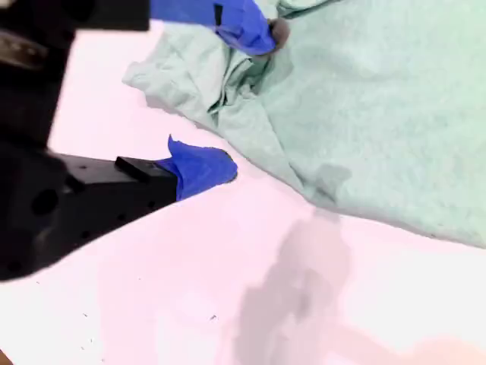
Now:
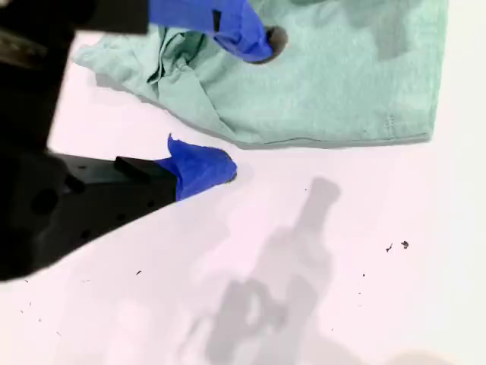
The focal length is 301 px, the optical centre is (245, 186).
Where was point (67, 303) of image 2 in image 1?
[122, 349]
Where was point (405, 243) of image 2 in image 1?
out of view
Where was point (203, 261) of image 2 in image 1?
[287, 321]
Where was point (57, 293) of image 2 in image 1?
[110, 338]
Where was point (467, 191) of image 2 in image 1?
out of view
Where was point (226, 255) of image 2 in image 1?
[319, 317]
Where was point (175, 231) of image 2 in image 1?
[246, 280]
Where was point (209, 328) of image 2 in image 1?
out of view
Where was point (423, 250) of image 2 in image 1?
out of view
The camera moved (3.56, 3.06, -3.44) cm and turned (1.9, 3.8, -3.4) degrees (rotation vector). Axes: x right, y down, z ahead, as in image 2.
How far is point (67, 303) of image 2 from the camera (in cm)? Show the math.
Same point in image 1: (122, 349)
Lens distortion: small
With the camera's turn undone = (122, 349) rotated by (-1.9, -3.8, 3.4) degrees = (85, 359)
Disparity in y = 359 - 303 = 56 px
Pixels from centre = 359 - 186 = 173 px
Depth = (focal length · move down - pixels from centre · move ahead) / disparity = (301 · 3.06 - 173 · (-3.44)) / 56 = (921.06 - (-595.12)) / 56 = 1516.18 / 56 = 27.1 cm
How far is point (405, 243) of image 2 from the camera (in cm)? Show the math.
Same point in image 1: out of view, so can't triangulate
Estimated depth ≈ 13.4 cm
